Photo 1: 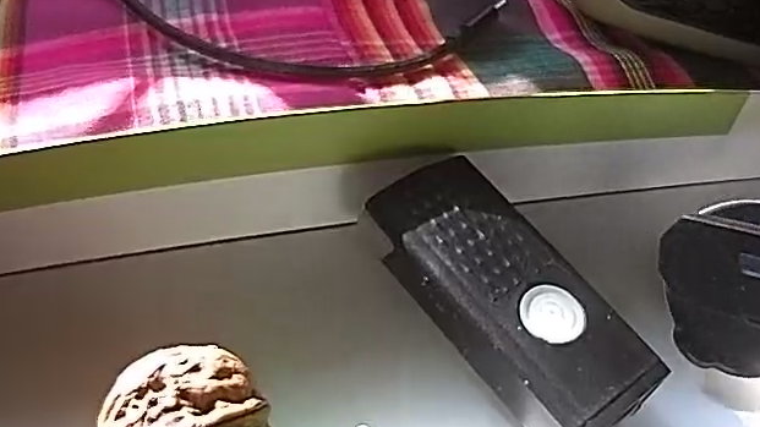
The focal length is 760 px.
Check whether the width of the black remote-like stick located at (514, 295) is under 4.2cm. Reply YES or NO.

YES

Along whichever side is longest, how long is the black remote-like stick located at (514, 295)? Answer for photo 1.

6.4cm

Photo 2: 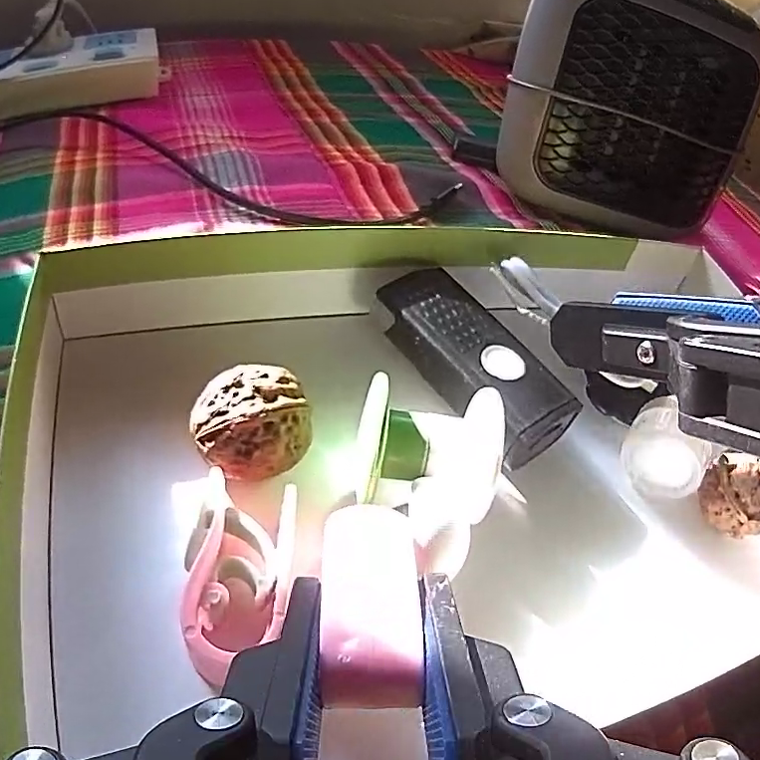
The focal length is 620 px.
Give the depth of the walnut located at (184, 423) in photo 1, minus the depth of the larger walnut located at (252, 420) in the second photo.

-2.8cm

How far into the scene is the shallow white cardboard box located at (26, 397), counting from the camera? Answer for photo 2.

13.0cm

